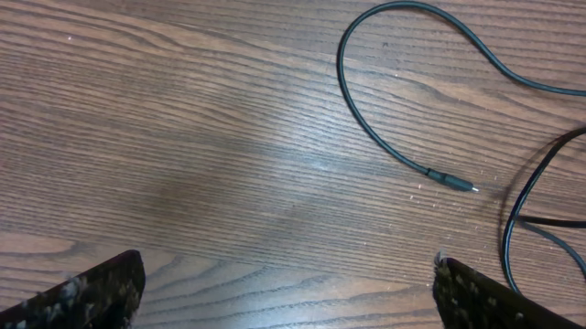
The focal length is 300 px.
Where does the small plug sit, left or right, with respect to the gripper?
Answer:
Right
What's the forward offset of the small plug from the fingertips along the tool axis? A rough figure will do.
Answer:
13 cm
